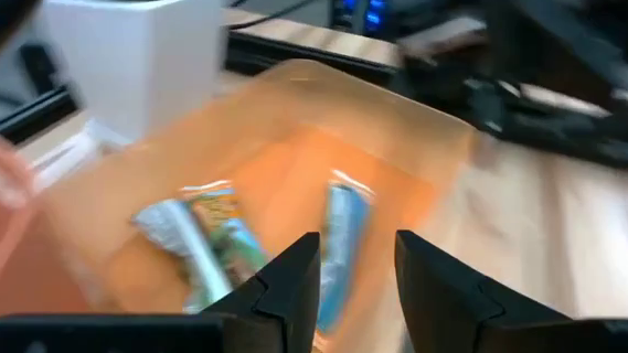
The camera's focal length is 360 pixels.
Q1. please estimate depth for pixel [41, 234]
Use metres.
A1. Around 0.146 m

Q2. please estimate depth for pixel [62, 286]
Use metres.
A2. Around 0.169 m

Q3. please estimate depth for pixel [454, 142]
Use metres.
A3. Around 0.291 m

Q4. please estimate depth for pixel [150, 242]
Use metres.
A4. Around 0.268 m

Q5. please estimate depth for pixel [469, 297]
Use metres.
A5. Around 0.064 m

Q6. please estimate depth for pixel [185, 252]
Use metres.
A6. Around 0.240 m

